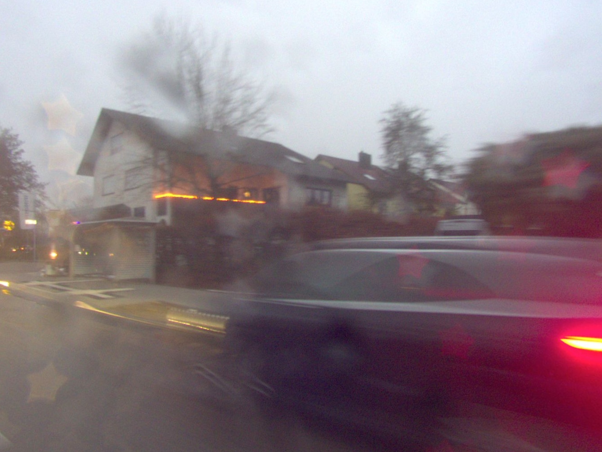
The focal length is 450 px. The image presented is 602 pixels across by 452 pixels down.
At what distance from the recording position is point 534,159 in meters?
10.4

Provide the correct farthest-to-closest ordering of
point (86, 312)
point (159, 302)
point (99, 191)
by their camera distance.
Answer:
point (99, 191) → point (159, 302) → point (86, 312)

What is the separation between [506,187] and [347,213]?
7023 millimetres

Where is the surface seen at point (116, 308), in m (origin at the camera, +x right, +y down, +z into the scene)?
(-4.61, 2.01, 10.79)

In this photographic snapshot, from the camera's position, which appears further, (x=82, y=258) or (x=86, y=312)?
(x=82, y=258)

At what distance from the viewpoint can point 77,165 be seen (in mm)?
34073

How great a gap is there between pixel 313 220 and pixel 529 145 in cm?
648

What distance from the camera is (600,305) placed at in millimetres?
2540

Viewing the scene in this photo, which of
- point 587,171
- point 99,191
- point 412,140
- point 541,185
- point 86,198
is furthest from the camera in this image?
point 86,198

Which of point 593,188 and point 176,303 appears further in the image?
point 176,303

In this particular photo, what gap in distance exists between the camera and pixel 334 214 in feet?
50.5

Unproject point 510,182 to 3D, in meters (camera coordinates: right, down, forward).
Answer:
(4.45, -0.88, 9.92)

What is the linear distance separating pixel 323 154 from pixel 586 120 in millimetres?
35597

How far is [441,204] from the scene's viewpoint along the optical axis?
26.5m

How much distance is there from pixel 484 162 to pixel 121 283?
13.5m

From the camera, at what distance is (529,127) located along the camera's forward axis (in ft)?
37.5

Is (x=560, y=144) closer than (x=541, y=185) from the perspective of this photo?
No

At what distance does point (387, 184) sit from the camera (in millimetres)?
27514

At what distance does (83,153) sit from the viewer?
111 feet

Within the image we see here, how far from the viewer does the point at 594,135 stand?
10275 millimetres

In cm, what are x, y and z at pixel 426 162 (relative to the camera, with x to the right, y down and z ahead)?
(753, -369, 2775)

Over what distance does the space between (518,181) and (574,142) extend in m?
1.54

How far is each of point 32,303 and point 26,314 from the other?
2.33m
